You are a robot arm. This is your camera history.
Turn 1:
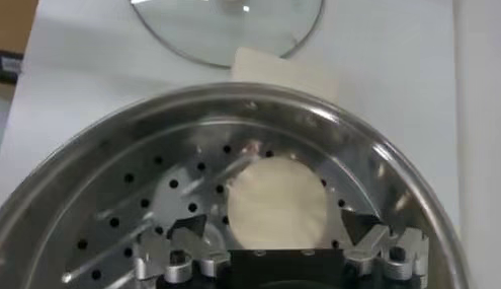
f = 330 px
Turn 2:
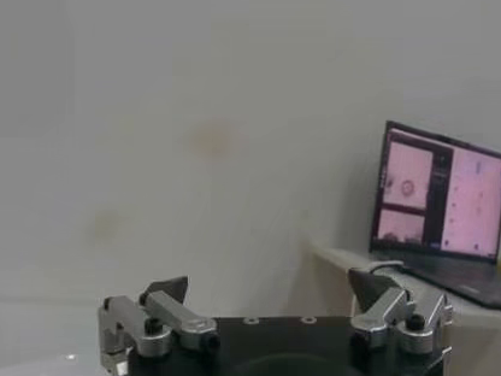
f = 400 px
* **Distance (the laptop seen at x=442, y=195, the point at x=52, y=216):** 0.738 meters
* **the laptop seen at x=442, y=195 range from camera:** 0.812 meters
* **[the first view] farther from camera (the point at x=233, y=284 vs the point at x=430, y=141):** The point at x=430, y=141
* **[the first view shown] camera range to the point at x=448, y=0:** 0.514 meters
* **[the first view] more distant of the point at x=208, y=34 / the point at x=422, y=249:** The point at x=208, y=34
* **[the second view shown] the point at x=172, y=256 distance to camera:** 0.717 meters
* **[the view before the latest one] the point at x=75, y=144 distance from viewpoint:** 0.185 meters
